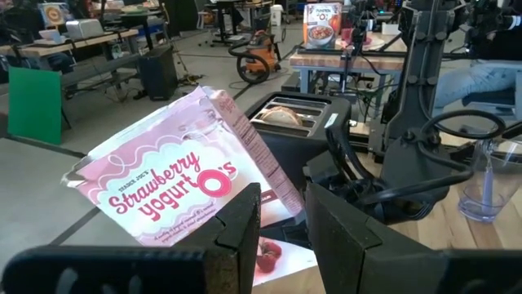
How far off are the gripper fingertips from the red fruit at column 269, row 261?
[1] 10.4 in
[2] 6.1 in
1
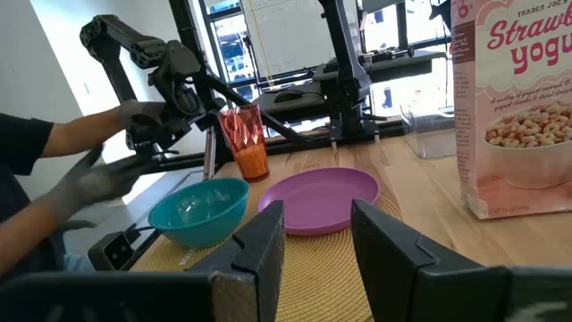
How far off are the gripper fingertips from the cereal box at column 511, row 32?
[1] 6.8 in
[2] 12.1 in
2
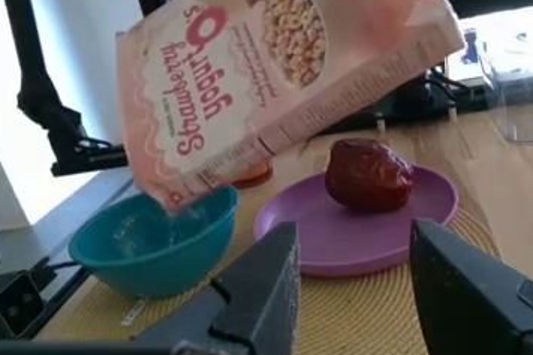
How far off are the gripper fingertips from the purple plate at column 352, row 243?
[1] 24.3 in
[2] 13.5 in
2
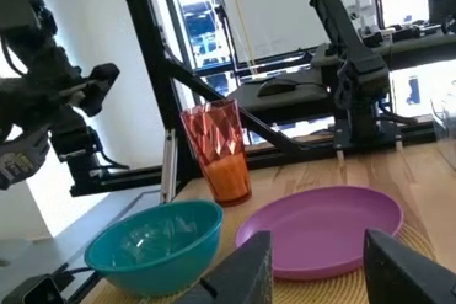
How far off are the gripper fingertips from the purple plate at column 316, row 220?
[1] 31.4 in
[2] 16.0 in
[3] 8.2 in
[4] 4.2 in
2
